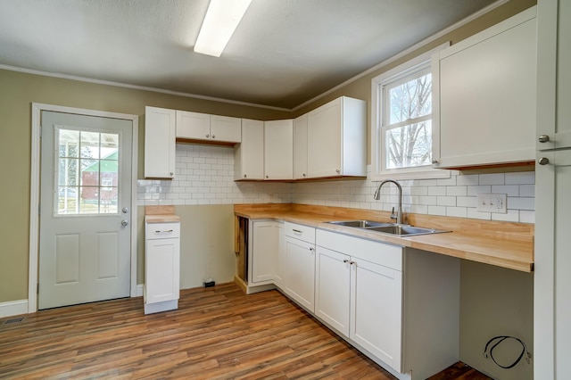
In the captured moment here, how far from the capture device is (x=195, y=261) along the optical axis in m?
3.54

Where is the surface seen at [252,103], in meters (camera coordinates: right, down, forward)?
(-0.47, -1.21, 3.92)

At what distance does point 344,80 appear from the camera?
10.1 feet

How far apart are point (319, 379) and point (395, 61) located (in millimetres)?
2621

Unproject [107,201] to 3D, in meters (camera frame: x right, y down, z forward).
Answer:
(-1.99, 0.12, 3.13)

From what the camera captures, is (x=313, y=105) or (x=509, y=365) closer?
(x=509, y=365)

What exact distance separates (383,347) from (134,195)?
9.62ft

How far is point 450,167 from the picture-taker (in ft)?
5.84

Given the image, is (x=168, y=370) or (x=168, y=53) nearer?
(x=168, y=370)

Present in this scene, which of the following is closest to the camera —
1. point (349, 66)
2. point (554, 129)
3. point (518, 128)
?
point (554, 129)

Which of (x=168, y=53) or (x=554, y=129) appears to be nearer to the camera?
(x=554, y=129)

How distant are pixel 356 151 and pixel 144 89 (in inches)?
101

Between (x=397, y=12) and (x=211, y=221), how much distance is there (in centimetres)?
294

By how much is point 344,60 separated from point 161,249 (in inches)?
101

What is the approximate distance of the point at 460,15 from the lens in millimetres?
1955

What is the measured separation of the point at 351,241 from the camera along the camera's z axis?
210 centimetres

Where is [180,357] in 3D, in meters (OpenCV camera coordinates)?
(-0.77, 1.23, 2.05)

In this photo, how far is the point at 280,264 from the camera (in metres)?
3.20

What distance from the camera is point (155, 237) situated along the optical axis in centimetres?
279

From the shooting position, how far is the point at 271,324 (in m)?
2.56

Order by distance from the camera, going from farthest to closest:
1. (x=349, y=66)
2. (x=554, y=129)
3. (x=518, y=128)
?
(x=349, y=66), (x=518, y=128), (x=554, y=129)

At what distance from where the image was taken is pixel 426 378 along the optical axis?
1.80m

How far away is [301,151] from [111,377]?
8.86 ft
